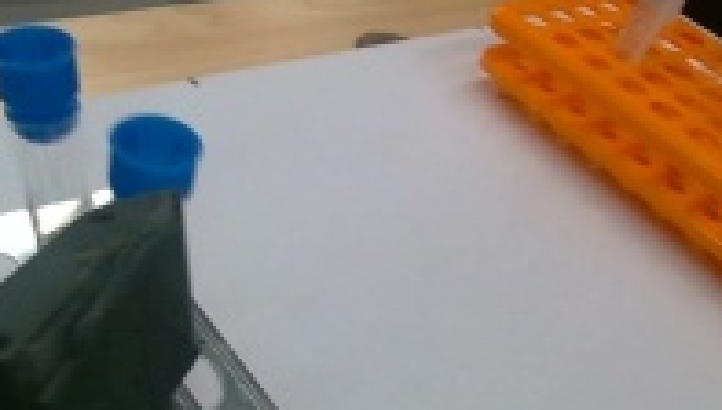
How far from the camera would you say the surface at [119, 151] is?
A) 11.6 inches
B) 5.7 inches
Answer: B
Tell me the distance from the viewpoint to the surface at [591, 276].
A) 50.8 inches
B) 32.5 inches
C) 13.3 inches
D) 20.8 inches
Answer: C
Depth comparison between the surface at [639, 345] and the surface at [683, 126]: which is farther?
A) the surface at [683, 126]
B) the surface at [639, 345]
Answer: A
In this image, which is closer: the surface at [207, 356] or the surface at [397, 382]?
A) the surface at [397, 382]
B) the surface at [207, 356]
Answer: B
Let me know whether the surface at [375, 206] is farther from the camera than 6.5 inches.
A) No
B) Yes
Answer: B
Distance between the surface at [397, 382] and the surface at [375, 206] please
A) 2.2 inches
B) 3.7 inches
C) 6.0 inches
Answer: B
